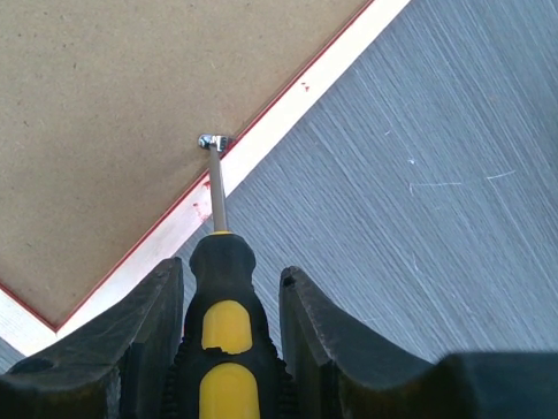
The z-distance from the camera to the spot at 128,257 is 239 mm.
The distance of the spot at 402,233 from the spot at 111,303 is about 187 mm.
Along the camera's viewing axis, the spot at 4,359 is 223 mm out.
Checking the spot at 150,6 against the spot at 402,233, the farther from the camera turns out to be the spot at 402,233.
The distance from the camera to the spot at 111,303 is 231 mm.
Weighing the spot at 426,147 against the spot at 6,25 for camera distance, the nearer is the spot at 6,25.
Going straight from the spot at 426,147 to the spot at 150,6 covers 192 mm.
